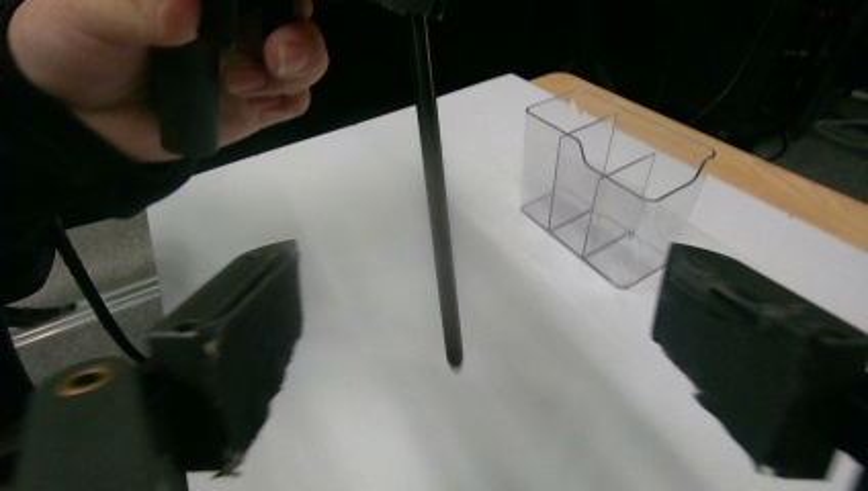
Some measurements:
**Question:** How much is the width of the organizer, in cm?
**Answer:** Approximately 13.1 cm.

